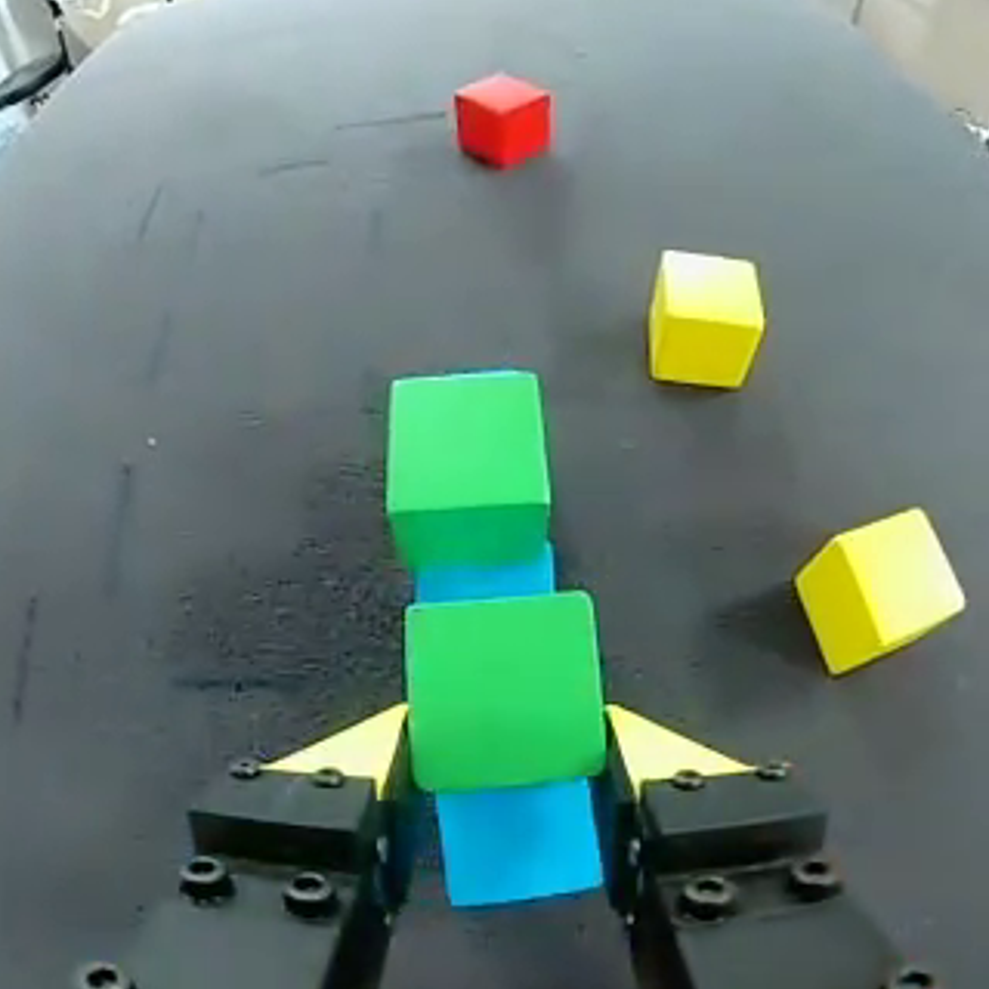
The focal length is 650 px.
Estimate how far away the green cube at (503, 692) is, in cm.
10.2
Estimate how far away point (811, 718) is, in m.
0.150
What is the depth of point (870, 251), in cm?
24.6
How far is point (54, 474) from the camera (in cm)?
18.9
